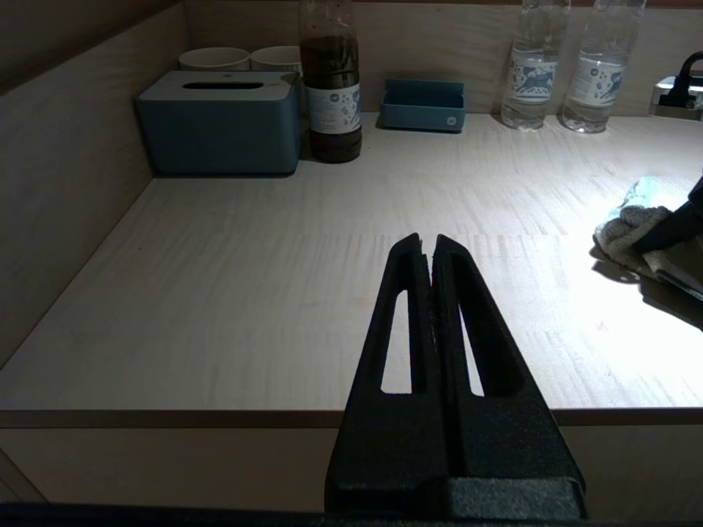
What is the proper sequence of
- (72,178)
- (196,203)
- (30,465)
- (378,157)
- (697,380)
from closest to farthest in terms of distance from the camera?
(697,380) → (30,465) → (72,178) → (196,203) → (378,157)

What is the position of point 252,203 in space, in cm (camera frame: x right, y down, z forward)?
(-10.5, -6.4, 52.6)

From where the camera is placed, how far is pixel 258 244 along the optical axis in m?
0.465

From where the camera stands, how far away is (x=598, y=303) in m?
0.385

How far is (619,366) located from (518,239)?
16.4 centimetres

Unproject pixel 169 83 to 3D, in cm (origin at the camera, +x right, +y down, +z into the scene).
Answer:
(-20.4, -20.3, 55.8)

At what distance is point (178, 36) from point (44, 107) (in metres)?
0.297

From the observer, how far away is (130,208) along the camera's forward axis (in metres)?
0.527

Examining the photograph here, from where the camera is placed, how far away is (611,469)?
352 mm

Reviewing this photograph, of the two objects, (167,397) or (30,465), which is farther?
(30,465)

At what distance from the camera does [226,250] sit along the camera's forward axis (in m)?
0.458

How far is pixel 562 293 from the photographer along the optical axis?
0.396 metres

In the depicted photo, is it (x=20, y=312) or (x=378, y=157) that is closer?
(x=20, y=312)

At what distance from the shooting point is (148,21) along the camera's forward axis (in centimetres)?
55.8

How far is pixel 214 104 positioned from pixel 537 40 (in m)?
0.414

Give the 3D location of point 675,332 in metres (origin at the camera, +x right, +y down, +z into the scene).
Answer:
(0.255, 0.054, 0.356)

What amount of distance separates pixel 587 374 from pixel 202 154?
452 mm

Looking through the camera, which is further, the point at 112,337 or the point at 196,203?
the point at 196,203

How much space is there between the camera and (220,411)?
0.319 meters

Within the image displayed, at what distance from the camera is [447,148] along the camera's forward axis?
63.3 cm

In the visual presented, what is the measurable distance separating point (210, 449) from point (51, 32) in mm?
371

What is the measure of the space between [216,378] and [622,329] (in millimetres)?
308

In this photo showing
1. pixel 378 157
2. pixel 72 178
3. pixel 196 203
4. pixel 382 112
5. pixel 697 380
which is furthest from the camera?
pixel 382 112
